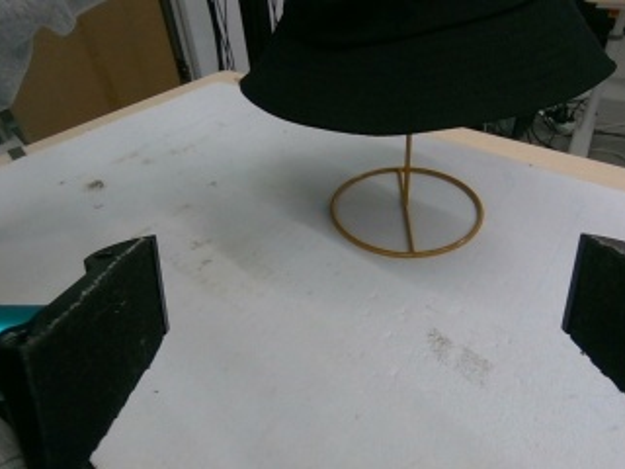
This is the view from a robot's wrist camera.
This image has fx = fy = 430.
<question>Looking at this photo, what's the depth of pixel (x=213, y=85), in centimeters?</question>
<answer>81.3 cm</answer>
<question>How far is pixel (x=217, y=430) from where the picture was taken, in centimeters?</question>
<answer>27.8 cm</answer>
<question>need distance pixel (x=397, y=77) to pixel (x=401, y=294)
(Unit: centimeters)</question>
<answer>17.5 cm</answer>
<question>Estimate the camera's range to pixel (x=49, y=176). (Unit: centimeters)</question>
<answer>57.5 cm</answer>
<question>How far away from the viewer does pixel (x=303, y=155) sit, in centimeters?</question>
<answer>56.2 cm</answer>
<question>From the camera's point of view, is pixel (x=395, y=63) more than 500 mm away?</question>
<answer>Nope</answer>
